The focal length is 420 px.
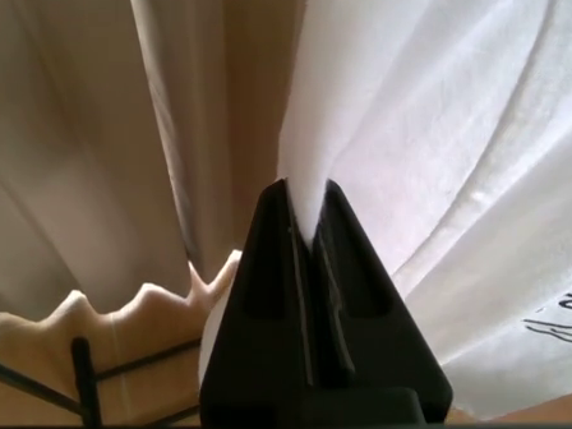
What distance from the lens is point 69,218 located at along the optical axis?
0.81 metres

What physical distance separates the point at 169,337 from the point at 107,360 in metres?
0.17

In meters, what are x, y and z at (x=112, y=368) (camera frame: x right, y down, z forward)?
(-0.476, 0.423, 1.121)

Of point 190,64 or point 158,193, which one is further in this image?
point 158,193

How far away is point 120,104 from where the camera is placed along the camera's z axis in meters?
0.65

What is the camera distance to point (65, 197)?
0.76 meters

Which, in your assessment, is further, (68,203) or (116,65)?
(68,203)

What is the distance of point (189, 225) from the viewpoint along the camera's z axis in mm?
989

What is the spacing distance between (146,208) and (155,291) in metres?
0.46

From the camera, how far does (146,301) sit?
124.3 centimetres

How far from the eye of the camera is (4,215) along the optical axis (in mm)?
758

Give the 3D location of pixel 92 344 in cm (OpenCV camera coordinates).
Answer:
(-55.0, 36.8, 115.6)

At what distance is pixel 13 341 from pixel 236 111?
37.13 inches

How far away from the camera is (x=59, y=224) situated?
0.81 metres

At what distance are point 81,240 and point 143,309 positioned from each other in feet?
1.36

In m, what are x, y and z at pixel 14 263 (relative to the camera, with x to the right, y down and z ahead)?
(-0.601, 0.109, 0.892)

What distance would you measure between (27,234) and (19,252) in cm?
6.4

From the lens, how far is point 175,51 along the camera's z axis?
0.60 meters

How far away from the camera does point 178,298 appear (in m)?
1.26

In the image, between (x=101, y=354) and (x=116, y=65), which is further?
(x=101, y=354)

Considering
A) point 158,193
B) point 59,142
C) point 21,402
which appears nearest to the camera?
point 59,142

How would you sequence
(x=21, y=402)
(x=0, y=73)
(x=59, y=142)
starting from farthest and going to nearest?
(x=21, y=402)
(x=59, y=142)
(x=0, y=73)

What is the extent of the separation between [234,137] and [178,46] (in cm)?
27.4
